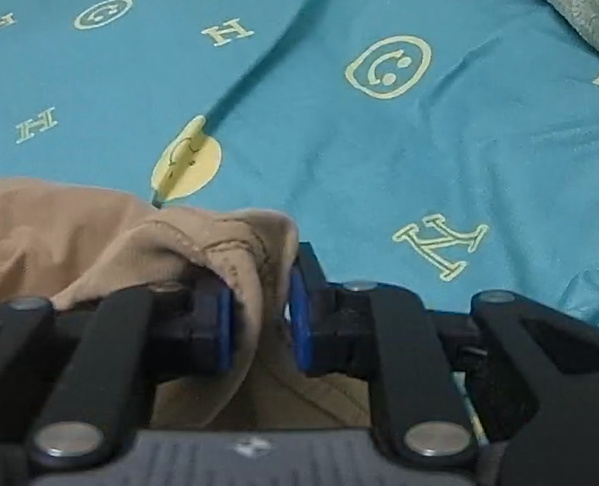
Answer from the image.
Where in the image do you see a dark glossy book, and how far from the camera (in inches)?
Not in this picture.
Measure how far the sheet at x=330, y=91 and the spot at x=174, y=66 are from each other. [inches]
~6.0 inches.
